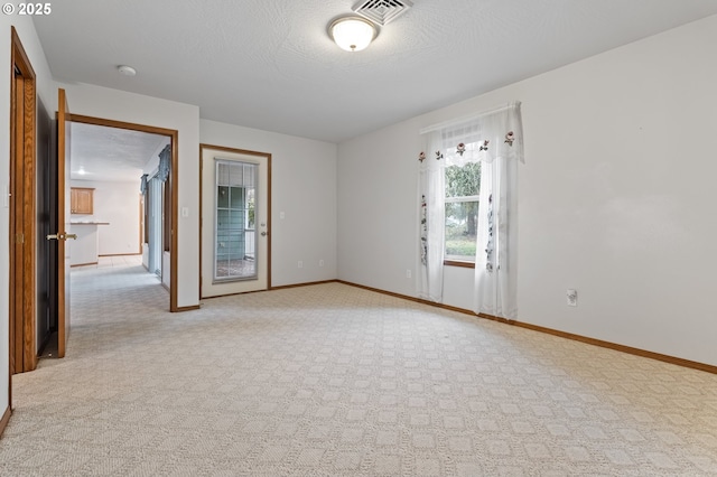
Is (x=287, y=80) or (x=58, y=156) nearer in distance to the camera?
(x=58, y=156)

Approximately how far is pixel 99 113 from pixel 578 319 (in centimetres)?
519

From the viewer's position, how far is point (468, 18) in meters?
2.44

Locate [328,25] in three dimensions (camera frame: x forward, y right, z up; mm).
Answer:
(2525, -217, 1561)

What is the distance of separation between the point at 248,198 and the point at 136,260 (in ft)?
21.7

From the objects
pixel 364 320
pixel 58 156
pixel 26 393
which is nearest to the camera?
pixel 26 393

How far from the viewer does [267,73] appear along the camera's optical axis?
3.33 m

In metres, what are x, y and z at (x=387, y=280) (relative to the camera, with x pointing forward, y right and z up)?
(5.21, 0.43, -0.63)

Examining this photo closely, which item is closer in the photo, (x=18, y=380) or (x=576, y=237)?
(x=18, y=380)

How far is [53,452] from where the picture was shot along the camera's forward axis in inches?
60.6

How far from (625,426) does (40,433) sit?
115 inches

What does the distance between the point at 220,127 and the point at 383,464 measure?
479 centimetres

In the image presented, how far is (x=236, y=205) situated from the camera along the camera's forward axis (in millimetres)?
5230

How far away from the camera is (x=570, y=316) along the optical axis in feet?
10.5

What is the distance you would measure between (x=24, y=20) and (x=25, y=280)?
170 centimetres

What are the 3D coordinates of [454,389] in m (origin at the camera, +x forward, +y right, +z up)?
(2.18, 0.61, -0.95)

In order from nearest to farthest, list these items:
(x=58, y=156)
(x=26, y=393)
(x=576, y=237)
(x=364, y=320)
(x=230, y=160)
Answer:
(x=26, y=393) < (x=58, y=156) < (x=576, y=237) < (x=364, y=320) < (x=230, y=160)

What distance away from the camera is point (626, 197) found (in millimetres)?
2848

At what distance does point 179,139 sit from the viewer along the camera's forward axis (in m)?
4.12

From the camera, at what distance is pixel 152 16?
2.44 meters

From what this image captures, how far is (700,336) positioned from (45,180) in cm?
554

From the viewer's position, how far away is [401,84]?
11.7 feet

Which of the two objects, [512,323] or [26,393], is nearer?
[26,393]
